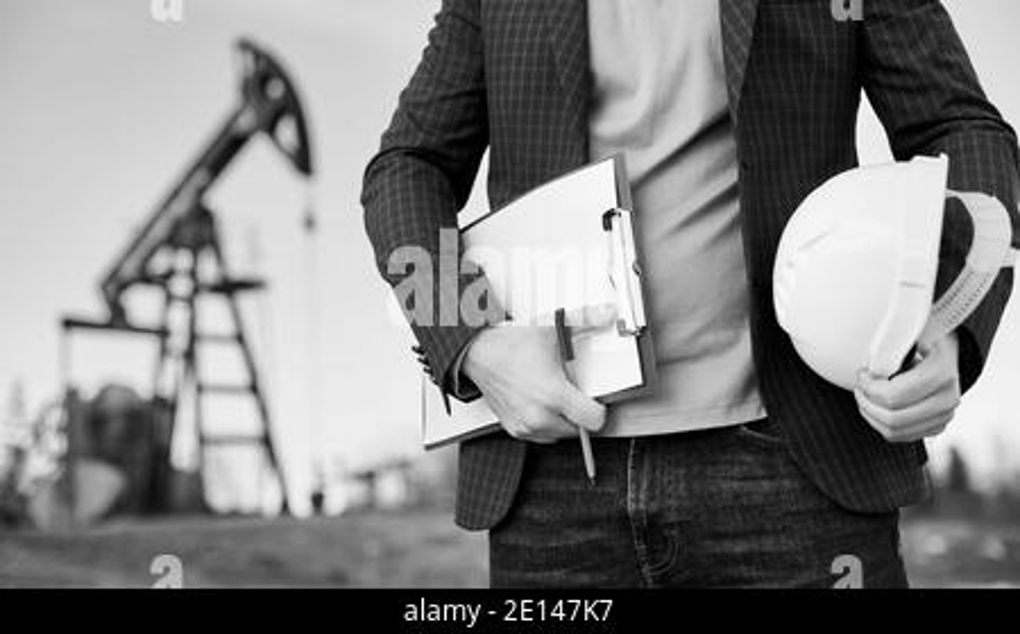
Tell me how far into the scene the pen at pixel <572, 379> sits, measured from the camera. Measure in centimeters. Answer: 147.9 centimeters.
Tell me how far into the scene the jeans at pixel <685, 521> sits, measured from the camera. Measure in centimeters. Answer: 151.0 centimeters.
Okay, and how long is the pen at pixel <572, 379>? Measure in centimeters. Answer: Probably 14.8 centimeters.
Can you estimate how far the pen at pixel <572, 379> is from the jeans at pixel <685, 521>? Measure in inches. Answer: Somewhere around 6.4 inches.
